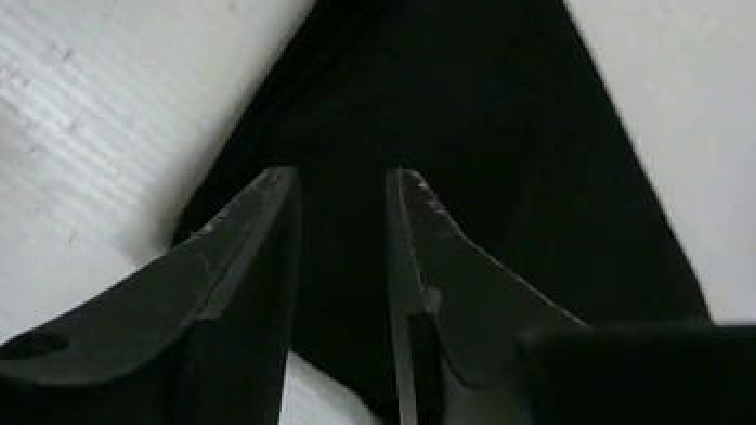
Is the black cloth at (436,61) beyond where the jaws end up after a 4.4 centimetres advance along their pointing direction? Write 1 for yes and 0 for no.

1

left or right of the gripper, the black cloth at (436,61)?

Right

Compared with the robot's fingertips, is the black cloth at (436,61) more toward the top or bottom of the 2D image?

Top

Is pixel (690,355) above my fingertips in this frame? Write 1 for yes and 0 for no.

0

